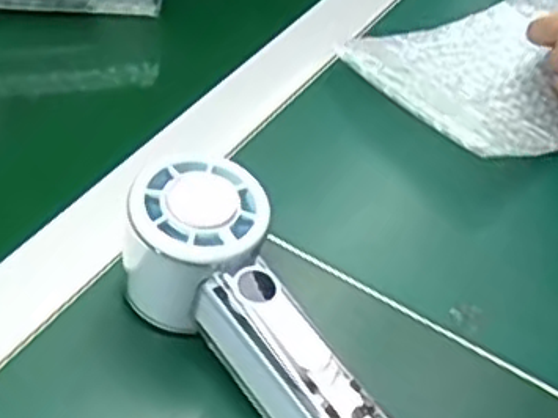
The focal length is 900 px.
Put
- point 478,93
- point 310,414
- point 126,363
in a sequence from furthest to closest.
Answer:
point 478,93 → point 126,363 → point 310,414

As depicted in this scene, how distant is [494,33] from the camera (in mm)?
602

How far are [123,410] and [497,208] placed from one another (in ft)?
0.985

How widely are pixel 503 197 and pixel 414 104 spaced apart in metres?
0.099

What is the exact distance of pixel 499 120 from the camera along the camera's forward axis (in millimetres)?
518

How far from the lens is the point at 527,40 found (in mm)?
580

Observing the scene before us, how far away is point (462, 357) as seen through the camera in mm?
415

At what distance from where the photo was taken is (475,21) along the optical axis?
61.7 cm

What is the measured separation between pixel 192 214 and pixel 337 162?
23.4 cm

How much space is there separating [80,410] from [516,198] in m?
0.319

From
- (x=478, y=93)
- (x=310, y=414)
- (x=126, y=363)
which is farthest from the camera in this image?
(x=478, y=93)

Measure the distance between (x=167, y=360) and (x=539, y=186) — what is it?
27.3 cm

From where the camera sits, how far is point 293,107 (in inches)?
22.20

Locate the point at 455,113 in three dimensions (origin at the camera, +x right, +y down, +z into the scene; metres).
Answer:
(0.095, -0.052, 0.501)

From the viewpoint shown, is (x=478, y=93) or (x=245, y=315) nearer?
(x=245, y=315)

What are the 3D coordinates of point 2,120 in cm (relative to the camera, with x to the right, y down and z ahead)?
(-28.2, -9.1, 89.5)

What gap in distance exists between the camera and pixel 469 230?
583 millimetres

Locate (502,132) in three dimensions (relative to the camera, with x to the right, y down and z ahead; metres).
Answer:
(0.120, -0.042, 0.503)

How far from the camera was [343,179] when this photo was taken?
59.3 centimetres

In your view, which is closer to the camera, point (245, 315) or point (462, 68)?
point (245, 315)

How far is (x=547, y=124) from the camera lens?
532 mm

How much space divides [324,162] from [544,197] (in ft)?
0.438
